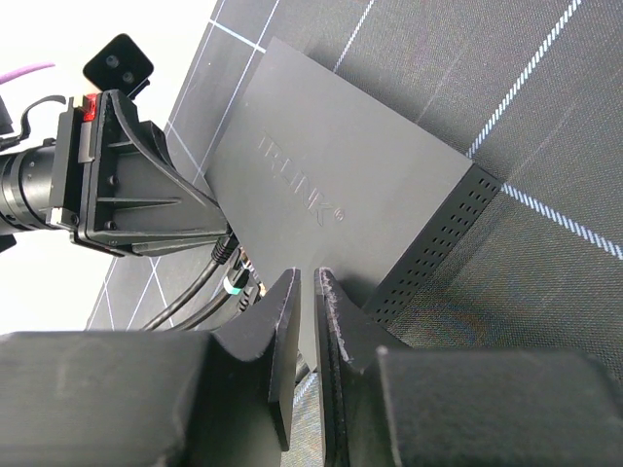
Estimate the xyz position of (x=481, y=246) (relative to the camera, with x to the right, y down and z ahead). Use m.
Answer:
(0.059, 0.005, 0.134)

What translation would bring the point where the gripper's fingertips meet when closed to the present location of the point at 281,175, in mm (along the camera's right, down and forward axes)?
(-12, -46, 38)

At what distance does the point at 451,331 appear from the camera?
13.7 cm

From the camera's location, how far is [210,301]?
25.9cm

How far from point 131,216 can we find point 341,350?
20.3cm

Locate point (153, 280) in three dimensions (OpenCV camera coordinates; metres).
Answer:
(-0.148, 0.044, 0.352)

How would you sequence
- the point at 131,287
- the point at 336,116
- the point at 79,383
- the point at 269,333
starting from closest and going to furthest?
the point at 79,383, the point at 269,333, the point at 336,116, the point at 131,287

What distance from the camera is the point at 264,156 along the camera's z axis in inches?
7.99

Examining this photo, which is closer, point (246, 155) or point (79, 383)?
point (79, 383)

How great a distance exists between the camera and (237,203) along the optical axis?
21.5cm

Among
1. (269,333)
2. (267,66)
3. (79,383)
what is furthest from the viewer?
(267,66)

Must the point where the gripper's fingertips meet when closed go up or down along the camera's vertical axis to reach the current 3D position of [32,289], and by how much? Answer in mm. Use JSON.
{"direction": "down", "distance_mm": 56}

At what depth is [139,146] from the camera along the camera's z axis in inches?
9.30

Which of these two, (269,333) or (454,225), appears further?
(454,225)

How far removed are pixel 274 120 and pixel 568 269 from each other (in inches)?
5.84

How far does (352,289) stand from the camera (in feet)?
0.463

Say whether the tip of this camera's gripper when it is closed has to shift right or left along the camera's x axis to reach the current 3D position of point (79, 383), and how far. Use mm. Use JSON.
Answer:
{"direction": "left", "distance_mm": 17}

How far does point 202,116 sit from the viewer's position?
0.334m

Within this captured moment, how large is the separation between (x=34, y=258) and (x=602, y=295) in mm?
561

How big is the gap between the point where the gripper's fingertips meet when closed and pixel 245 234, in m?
0.065

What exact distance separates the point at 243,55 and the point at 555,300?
27.4cm

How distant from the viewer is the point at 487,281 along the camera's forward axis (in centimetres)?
13.0

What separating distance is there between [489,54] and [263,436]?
0.150 meters

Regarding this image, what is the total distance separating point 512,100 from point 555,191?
1.48 inches

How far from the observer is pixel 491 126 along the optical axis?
0.139m

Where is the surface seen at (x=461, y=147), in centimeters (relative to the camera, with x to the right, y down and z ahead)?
(5.7, -3.3, 14.6)
